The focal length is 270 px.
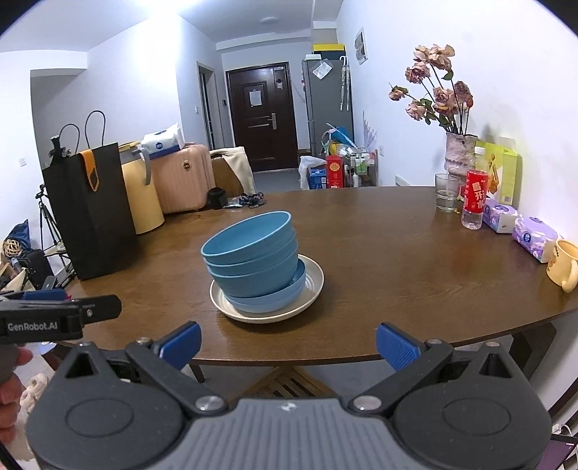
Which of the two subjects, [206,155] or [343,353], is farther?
[206,155]

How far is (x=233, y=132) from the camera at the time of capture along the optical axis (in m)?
4.78

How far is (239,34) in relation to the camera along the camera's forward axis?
3437 millimetres

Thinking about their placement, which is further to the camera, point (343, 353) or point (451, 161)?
point (451, 161)

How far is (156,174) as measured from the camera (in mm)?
875

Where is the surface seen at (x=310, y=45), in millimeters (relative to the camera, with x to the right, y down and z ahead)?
(382, -3991, 3760)

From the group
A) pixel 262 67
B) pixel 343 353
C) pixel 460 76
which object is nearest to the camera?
pixel 343 353

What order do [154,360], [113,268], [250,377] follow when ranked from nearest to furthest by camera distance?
1. [154,360]
2. [113,268]
3. [250,377]

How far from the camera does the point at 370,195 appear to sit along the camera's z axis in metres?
0.91

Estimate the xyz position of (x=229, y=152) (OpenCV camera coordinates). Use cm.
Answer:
(-27.2, -49.9, 113.2)

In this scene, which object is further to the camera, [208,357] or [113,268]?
[113,268]

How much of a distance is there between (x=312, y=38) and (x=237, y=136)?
2.44 meters

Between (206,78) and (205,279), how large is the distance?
4.45 meters

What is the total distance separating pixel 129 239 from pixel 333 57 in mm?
3347

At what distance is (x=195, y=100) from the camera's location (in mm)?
3007

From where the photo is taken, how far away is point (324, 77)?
277.4 centimetres

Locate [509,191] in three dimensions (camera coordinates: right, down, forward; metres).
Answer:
(0.648, -0.209, 0.575)

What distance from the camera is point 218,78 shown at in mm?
3921

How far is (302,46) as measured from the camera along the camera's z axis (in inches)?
149.33

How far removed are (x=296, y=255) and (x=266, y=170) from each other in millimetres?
5018

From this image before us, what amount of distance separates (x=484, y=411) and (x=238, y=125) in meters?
5.49

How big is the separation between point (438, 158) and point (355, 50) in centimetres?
205.8

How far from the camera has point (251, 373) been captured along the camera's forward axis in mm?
1157
